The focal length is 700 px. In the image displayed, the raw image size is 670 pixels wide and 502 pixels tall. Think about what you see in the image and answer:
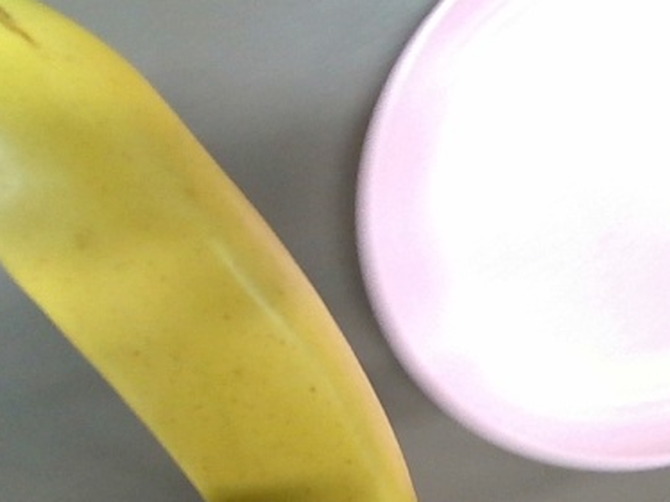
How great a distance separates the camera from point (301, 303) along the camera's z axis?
0.11 metres

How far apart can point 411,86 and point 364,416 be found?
0.14m

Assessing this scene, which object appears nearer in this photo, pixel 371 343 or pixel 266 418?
pixel 266 418

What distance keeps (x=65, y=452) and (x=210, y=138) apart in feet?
0.47

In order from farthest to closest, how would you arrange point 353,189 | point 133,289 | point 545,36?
point 353,189 → point 545,36 → point 133,289

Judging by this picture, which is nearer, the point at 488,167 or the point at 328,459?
the point at 328,459

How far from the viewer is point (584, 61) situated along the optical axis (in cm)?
23.5

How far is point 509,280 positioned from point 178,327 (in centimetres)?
17.1

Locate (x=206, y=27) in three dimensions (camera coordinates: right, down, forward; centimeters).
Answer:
(-4.4, -7.7, 24.7)

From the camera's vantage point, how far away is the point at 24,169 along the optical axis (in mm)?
97

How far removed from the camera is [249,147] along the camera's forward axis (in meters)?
0.26

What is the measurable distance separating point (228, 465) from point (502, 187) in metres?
0.16

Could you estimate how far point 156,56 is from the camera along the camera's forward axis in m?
0.25

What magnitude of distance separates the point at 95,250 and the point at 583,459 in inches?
8.55

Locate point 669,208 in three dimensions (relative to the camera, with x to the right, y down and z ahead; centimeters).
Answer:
(12.1, -1.5, 24.4)

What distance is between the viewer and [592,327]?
0.26 metres

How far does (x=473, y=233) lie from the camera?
249 millimetres

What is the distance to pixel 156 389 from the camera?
0.357 feet

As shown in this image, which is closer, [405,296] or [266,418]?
[266,418]

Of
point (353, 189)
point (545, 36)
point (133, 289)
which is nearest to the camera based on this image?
point (133, 289)

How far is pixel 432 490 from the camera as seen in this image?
11.13 inches

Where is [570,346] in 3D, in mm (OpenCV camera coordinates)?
(90, 36, 257)

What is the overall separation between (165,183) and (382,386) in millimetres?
189
